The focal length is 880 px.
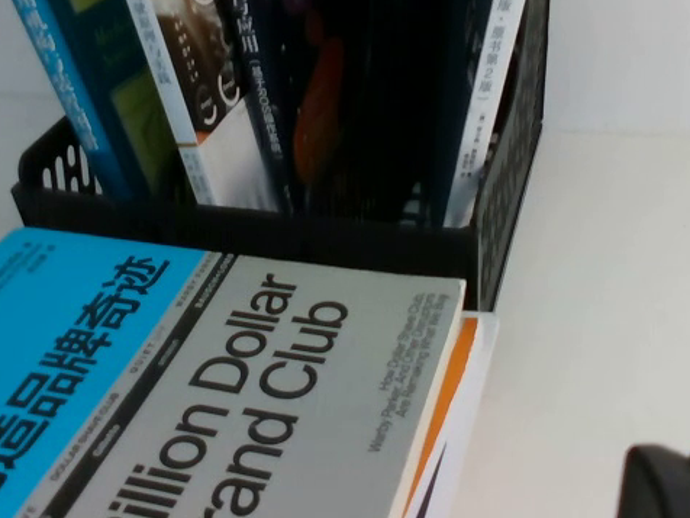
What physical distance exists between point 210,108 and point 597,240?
24.7 centimetres

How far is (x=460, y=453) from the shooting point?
0.36 meters

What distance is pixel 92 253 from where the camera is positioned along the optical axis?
430mm

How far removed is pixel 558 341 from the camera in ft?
1.54

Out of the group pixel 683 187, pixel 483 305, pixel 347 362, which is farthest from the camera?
pixel 683 187

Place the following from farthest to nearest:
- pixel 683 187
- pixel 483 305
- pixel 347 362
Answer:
pixel 683 187 → pixel 483 305 → pixel 347 362

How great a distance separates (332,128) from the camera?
0.56 m

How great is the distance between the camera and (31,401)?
0.35 meters

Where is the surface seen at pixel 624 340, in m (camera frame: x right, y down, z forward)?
(0.147, 0.043, 0.467)

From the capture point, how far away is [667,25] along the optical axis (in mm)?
581

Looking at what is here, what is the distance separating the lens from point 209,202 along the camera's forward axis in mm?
465

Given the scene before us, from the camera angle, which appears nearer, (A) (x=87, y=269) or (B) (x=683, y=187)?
(A) (x=87, y=269)

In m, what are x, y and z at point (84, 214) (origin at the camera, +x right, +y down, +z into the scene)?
(-0.131, -0.023, 0.441)

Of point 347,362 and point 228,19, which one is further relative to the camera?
point 228,19

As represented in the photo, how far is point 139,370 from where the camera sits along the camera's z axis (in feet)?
1.18

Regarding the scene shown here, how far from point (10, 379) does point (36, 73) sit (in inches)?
17.46

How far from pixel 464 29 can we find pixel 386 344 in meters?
0.18

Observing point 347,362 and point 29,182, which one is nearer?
point 347,362

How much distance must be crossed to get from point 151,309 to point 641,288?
0.28 m

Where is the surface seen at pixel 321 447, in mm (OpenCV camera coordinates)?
(-9, 69, 318)

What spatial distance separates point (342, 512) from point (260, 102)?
26.5 cm

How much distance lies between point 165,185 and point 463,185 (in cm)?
17.9

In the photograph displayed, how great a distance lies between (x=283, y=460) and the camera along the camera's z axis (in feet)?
1.03
